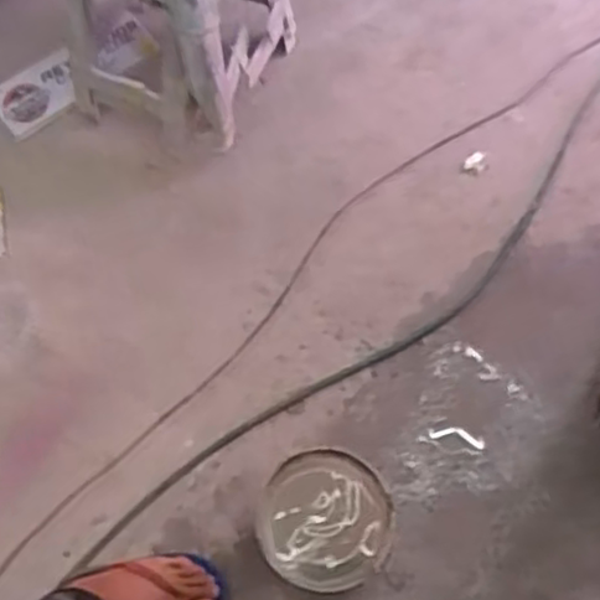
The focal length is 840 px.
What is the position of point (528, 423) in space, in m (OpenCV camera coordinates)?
(0.401, 0.215, 1.510)

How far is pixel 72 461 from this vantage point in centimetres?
150.4

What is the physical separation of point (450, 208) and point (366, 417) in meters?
0.466

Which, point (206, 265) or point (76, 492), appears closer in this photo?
point (76, 492)

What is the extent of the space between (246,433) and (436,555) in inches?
15.06

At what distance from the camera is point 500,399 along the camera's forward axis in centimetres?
152.3

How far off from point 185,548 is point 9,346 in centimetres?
53.1

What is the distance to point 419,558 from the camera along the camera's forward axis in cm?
143.4

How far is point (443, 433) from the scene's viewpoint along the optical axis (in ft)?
4.907

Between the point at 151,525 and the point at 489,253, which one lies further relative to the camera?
the point at 489,253

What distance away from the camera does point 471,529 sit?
57.37 inches

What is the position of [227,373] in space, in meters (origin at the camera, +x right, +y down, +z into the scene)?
(-0.136, 0.136, 1.571)

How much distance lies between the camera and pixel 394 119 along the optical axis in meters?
1.754

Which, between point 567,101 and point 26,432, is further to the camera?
point 567,101

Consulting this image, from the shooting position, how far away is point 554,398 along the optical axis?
1508 mm

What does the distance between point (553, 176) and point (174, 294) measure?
0.804 metres

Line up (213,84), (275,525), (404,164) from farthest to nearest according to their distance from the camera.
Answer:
1. (404,164)
2. (213,84)
3. (275,525)

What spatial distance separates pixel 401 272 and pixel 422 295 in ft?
0.202

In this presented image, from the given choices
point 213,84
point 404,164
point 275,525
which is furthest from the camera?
point 404,164

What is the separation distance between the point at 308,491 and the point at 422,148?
76.6 cm

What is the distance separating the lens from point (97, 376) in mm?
1593

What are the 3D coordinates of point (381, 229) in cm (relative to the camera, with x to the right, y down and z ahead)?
(16.1, -14.0, 166.9)

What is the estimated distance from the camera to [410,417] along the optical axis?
147.3 cm
